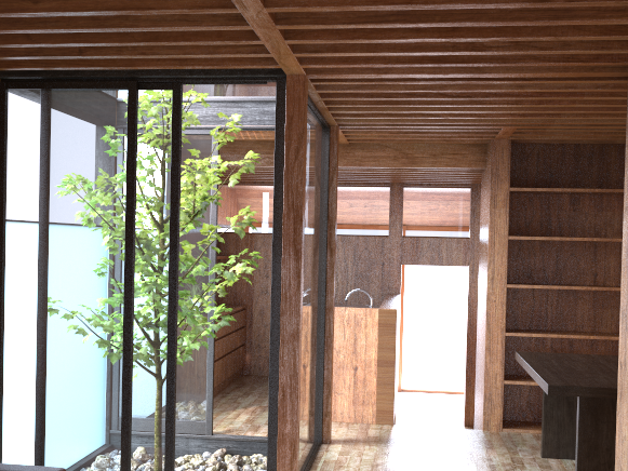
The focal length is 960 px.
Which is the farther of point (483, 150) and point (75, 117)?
point (483, 150)

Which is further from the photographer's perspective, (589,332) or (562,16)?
(589,332)

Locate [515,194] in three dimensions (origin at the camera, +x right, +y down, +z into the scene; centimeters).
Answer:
(164, -33, 801)

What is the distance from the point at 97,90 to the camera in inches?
197

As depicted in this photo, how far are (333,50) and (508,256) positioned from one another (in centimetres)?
411

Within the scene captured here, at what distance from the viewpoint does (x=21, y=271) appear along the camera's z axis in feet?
16.5

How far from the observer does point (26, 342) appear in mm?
5027

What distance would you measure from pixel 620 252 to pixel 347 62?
4162 mm

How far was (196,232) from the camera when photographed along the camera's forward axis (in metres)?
7.06

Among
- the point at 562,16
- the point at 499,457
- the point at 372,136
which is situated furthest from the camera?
the point at 372,136

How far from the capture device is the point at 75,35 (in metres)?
4.14

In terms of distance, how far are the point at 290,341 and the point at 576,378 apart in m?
1.76

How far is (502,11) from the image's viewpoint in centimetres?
369

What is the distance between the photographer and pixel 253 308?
1036 cm

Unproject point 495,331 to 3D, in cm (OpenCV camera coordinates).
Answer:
(142, 75, 762)

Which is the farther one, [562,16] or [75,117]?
[75,117]

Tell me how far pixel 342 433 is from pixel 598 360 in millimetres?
1978

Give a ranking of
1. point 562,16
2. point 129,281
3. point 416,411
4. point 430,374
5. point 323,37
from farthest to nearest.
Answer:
point 430,374 > point 416,411 > point 129,281 > point 323,37 > point 562,16

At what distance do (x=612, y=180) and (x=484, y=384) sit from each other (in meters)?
1.95

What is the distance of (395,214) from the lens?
1021 cm

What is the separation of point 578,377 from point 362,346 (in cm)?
245

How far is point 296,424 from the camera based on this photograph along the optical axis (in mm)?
4843

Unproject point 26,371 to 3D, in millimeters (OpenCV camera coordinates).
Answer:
(-1540, 727, 5024)
